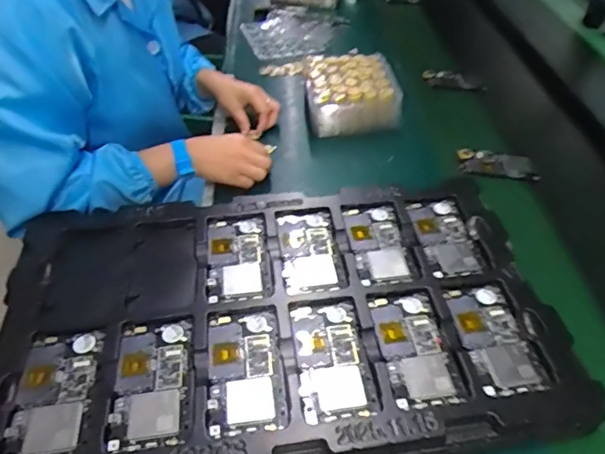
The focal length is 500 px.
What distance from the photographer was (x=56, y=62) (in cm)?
54.8

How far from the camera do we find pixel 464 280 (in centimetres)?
54.7

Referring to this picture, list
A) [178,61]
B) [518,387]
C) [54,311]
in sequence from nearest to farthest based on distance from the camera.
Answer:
1. [518,387]
2. [54,311]
3. [178,61]

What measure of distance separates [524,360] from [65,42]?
1.890 ft

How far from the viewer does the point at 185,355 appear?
1.577 feet

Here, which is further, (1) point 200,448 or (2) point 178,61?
(2) point 178,61

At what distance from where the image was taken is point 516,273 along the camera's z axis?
54.9 cm

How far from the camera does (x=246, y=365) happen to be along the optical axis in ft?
1.563

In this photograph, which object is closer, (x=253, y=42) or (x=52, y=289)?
(x=52, y=289)

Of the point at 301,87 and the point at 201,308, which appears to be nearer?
the point at 201,308

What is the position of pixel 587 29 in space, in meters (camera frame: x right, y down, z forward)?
(0.721, -0.498, 1.224)

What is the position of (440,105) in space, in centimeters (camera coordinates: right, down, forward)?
(27.5, -24.1, 97.2)

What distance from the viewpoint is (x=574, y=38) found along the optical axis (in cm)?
136.0

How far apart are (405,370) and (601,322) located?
260 mm

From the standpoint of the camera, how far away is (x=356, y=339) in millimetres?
496

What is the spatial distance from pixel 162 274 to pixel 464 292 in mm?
335

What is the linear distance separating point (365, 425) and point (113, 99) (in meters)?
0.484

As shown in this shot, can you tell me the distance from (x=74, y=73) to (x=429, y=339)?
1.606ft

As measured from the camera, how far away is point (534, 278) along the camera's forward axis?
0.576 metres

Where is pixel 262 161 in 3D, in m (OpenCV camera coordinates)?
(-0.056, -0.092, 0.693)

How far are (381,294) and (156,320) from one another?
236 mm

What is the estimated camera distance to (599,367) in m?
0.547

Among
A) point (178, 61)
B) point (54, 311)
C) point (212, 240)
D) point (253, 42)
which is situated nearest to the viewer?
point (54, 311)
